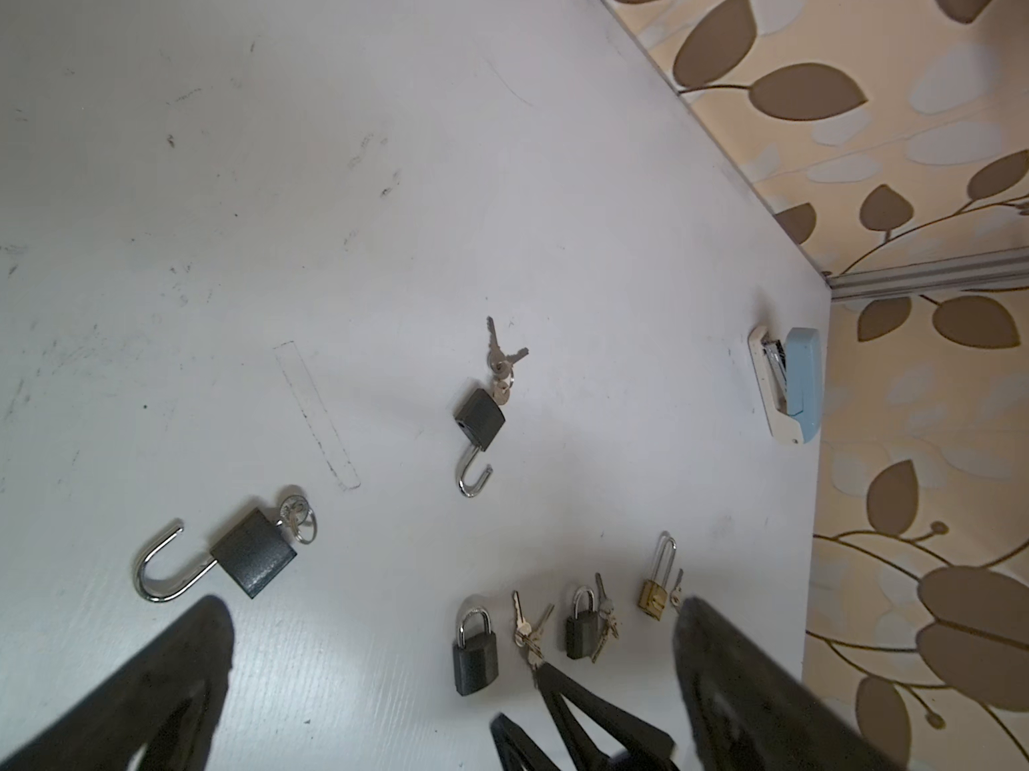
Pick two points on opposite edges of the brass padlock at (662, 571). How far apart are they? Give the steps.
Actual size ≈ 7.7 cm
Opposite edges: (648, 614), (673, 539)
Apparent size = √((673 − 648)² + (614 − 539)²) = 79 px
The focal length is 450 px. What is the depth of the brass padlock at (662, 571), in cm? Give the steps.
Depth = focal length × actual size / apparent size = 450 × 7.7 / 79 = 43.9 cm
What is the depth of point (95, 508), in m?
0.199
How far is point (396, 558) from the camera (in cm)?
28.3
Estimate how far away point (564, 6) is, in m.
0.388
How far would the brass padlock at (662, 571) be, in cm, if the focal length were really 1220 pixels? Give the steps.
Depth = focal length × actual size / apparent size = 1220 × 7.7 / 79 = 118.9 cm
